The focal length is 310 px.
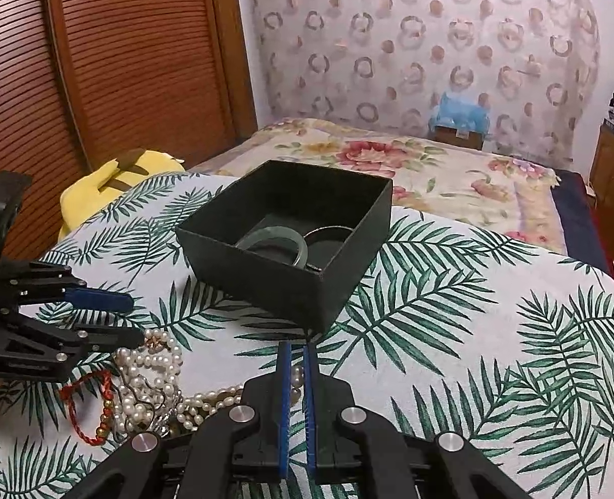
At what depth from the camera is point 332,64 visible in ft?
6.091

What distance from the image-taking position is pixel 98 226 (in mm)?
371

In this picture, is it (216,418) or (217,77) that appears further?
(217,77)

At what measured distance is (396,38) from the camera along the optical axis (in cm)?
157.5

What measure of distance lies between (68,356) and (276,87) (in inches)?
93.59

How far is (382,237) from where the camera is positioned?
0.854ft

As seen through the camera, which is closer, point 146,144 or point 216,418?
point 216,418

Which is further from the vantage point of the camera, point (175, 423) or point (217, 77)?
point (217, 77)

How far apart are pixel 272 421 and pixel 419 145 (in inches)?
51.91

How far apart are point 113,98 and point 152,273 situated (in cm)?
87.5

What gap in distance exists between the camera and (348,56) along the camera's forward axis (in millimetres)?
1780

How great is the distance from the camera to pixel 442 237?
0.269 meters

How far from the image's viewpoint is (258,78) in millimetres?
2099

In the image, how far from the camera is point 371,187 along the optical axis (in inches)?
10.05

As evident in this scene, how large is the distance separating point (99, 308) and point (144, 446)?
0.660ft

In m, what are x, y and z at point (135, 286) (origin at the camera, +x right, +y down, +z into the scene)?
(-0.161, 0.032, 0.261)

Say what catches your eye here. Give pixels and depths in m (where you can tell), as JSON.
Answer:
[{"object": "red cord bracelet", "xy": [89, 406]}, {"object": "floral cover", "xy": [425, 163], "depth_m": 1.085}, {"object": "yellow plush", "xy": [122, 183], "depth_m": 0.667}, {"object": "black open box", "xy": [294, 244], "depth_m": 0.258}, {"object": "thin metal bangle", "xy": [329, 236]}]

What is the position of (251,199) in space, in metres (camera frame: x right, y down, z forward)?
(-0.053, -0.048, 0.292)
